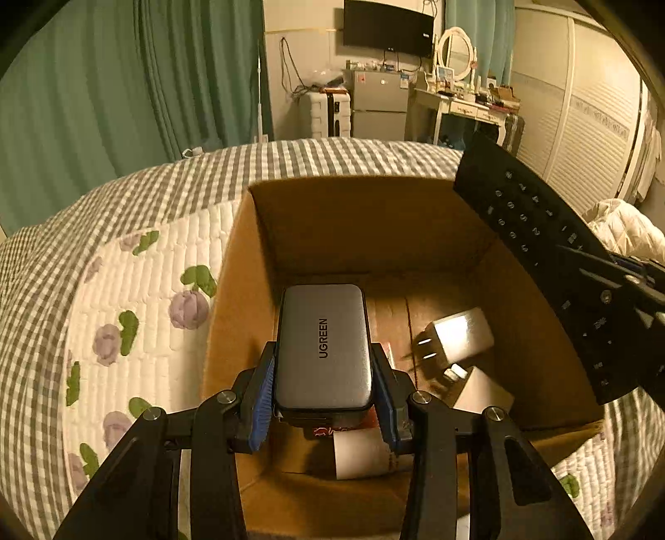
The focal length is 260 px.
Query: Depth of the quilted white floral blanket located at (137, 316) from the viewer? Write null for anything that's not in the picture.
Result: 20.9 cm.
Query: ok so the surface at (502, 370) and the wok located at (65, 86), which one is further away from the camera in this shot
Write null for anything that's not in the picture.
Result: null
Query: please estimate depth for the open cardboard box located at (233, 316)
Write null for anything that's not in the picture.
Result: 12.6 cm.
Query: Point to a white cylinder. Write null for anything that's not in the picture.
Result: (362, 455)
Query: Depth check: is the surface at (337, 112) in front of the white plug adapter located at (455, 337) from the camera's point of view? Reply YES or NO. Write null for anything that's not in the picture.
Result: NO.
